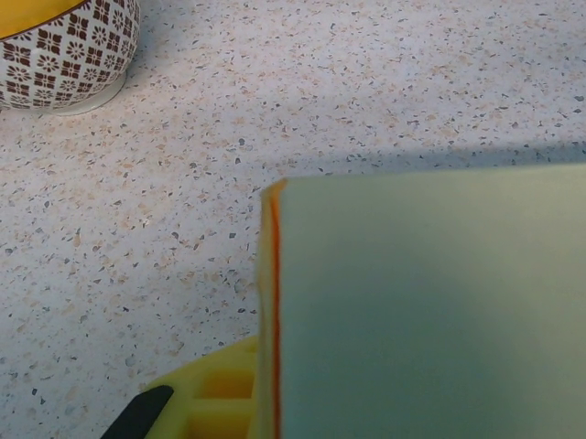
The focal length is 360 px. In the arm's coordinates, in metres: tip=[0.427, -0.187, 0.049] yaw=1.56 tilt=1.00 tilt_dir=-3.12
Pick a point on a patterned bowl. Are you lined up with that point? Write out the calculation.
Patterned bowl: at (64, 64)
Going straight down, the gripper lands at: (303, 369)
Gap right in the picture ≈ -0.100 m
Gap up in the picture ≈ 0.116 m
Picture right, in the arm's axes = (cos(yaw), sin(yaw)) = (cos(1.56), sin(1.56)) = (0.011, 1.000)
Picture up, in the arm's axes = (-sin(yaw), cos(yaw)) = (-1.000, 0.011)
Move = gap right × picture right + gap up × picture up = -0.100 × (0.011, 1.000) + 0.116 × (-1.000, 0.011) = (-0.117, -0.099) m
Target = tip + move = (0.427, -0.187) + (-0.117, -0.099) = (0.310, -0.286) m
Distance to move = √((-0.117)² + (-0.099)²) = 0.153 m
Lined up (within 0.02 m)? 0.153 ≥ 0.02, so no
